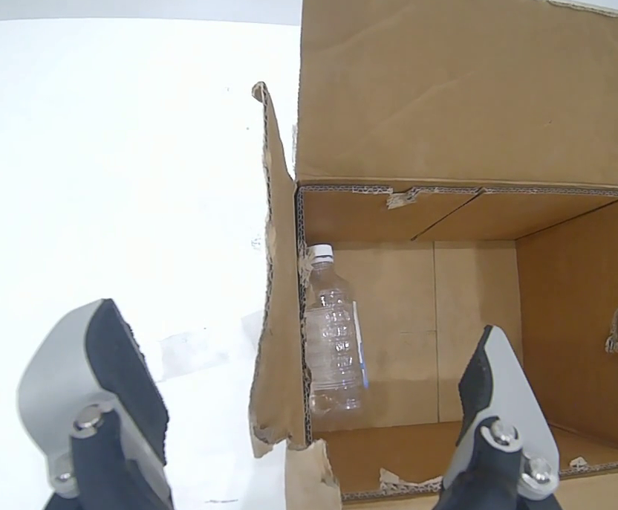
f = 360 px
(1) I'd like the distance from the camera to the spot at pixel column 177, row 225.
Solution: It's about 41.8 centimetres away.
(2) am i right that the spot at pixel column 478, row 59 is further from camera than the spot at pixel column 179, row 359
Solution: No.
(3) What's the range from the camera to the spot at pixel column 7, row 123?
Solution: I'd estimate 41.6 centimetres.
